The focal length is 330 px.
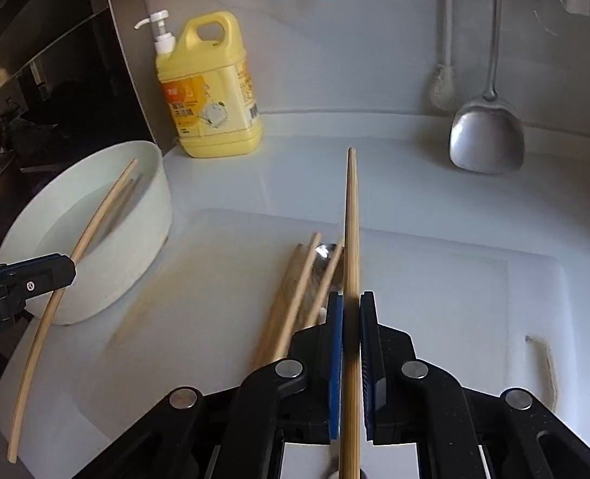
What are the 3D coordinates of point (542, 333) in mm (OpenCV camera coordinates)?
(188, 77, 199)

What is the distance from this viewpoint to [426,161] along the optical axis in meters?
0.400

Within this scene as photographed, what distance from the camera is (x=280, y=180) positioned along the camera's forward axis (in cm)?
42.8

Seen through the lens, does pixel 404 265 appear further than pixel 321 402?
Yes

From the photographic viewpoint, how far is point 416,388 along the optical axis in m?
0.068

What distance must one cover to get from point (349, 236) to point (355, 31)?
36.0 centimetres

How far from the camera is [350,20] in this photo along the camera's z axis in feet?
1.215

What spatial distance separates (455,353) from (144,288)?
0.974ft

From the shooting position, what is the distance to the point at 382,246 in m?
0.299

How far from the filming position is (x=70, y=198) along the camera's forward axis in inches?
18.41

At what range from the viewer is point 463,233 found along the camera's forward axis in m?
0.301

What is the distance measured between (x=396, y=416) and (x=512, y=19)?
44.9 cm

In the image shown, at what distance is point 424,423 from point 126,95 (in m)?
0.606

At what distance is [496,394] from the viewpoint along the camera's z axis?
0.180 meters

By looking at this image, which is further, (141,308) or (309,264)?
(141,308)

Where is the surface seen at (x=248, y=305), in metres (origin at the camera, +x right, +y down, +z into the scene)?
(-0.040, 0.056, 0.281)

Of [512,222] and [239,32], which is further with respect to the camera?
[239,32]

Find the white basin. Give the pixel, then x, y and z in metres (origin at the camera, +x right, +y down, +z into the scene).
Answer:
(130,237), at (-0.168, 0.000, 0.311)
